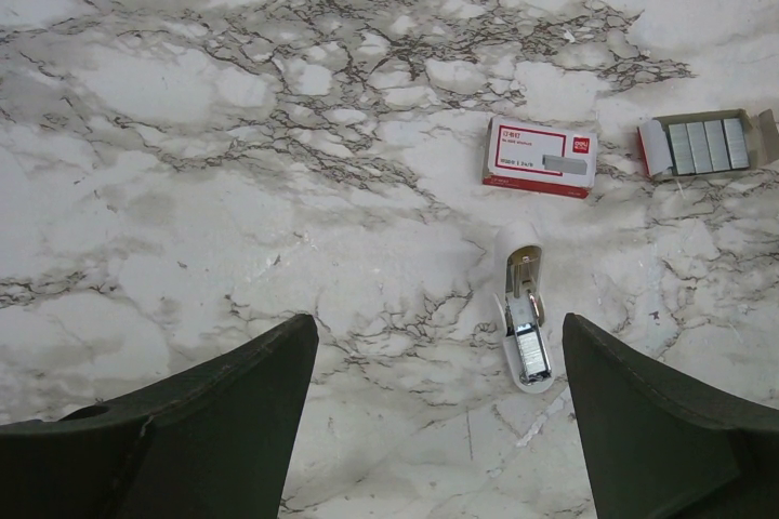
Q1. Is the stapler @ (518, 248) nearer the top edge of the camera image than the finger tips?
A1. yes

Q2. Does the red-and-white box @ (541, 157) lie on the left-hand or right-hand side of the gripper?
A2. right

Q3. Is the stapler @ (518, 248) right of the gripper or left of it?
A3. right

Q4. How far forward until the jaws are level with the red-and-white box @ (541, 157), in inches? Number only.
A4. 6.1

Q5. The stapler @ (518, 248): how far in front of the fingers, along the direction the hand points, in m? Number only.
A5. 0.069

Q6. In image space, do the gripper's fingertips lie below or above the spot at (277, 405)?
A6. above

